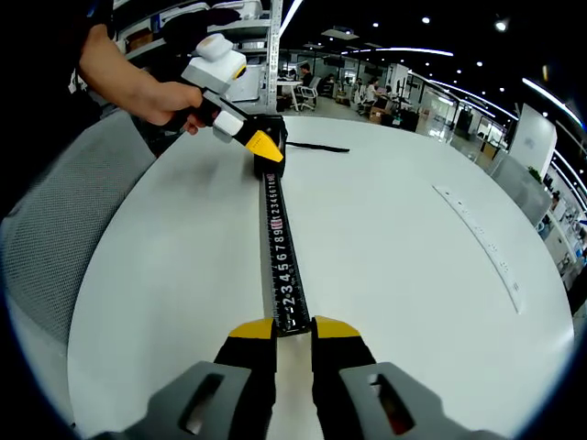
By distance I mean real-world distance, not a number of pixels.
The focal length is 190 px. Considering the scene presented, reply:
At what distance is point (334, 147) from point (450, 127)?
6198 mm

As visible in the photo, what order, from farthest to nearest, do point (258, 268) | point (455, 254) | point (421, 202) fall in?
point (421, 202) > point (455, 254) > point (258, 268)

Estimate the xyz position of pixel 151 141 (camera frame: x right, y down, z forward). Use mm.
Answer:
(-936, -548, 899)

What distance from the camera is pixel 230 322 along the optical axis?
13.1cm

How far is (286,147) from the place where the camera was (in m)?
0.37

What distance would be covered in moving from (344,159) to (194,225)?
28.4 centimetres

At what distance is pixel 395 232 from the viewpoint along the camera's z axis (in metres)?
0.21

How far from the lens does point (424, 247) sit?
19.9 centimetres

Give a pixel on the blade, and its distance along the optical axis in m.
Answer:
(281, 248), 0.161 m

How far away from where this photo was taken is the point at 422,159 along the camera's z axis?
424mm

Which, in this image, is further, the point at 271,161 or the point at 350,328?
the point at 271,161

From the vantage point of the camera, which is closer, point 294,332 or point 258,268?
point 294,332

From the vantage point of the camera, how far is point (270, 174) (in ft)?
0.82

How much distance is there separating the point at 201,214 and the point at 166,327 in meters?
0.14

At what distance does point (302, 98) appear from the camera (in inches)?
153.42

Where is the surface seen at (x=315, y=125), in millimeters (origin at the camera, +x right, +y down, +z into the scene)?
(54, -297, 512)

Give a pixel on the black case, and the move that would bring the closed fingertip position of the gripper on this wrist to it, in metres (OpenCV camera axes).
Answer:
(274, 165), offset (-0.034, -0.144, 0.124)

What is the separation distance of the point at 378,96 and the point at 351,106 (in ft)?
2.90

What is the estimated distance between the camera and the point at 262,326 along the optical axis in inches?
3.45
